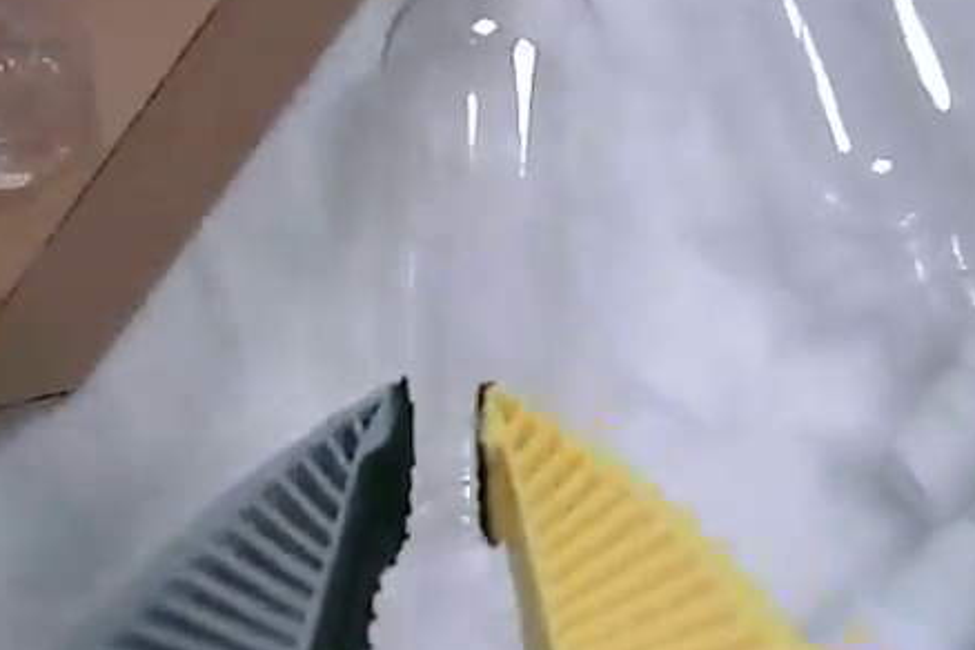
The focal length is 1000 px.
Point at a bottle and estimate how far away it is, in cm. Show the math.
Location: (495, 56)
Edge pixels: (377, 176), (587, 202)
Apparent span = √((587 − 377)² + (202 − 176)²) = 212 px
Actual span ≈ 4.4 cm
Distance from the camera = focal length × actual span ÷ apparent span = 1000 × 4.4 ÷ 212 = 20.8 cm
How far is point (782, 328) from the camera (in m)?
0.196
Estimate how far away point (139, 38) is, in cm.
21.5
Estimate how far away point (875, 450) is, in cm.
19.2
